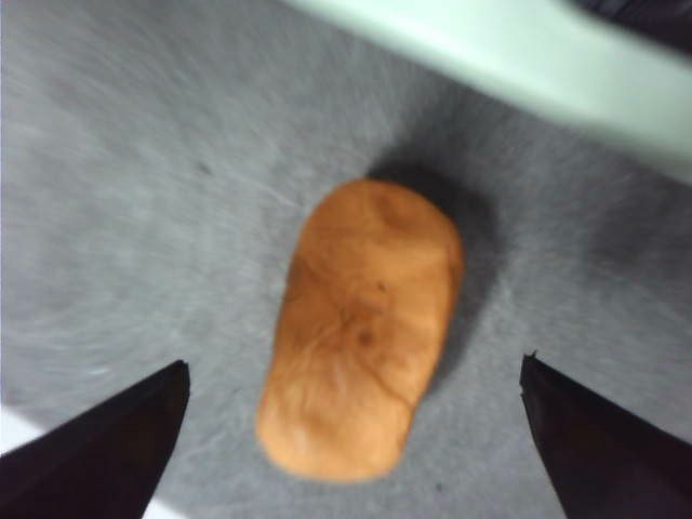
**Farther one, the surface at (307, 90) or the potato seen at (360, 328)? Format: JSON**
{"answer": "surface at (307, 90)"}

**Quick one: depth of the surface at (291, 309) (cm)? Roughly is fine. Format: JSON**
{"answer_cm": 14}

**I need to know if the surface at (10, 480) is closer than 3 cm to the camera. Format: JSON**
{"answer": false}

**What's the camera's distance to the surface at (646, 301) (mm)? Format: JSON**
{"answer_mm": 156}

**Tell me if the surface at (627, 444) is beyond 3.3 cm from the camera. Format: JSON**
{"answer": true}

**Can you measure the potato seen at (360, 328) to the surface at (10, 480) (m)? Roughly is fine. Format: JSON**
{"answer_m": 0.08}

